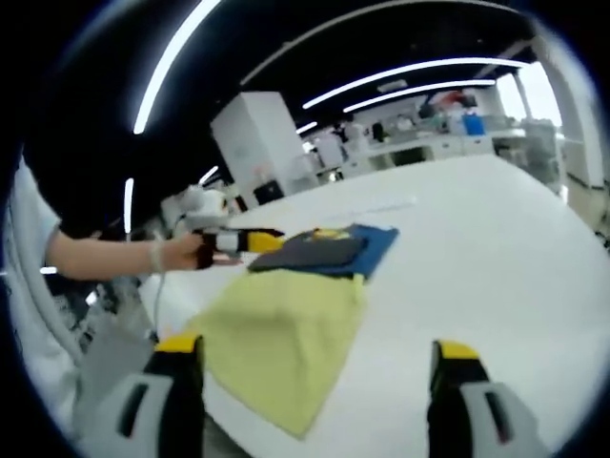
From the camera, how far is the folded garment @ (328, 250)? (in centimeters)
41.9 cm

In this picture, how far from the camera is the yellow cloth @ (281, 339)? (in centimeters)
24.9 cm

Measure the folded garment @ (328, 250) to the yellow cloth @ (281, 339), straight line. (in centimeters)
21.9 cm

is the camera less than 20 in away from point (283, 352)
yes

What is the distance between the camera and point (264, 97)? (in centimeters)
262.3 cm

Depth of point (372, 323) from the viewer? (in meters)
0.219 m

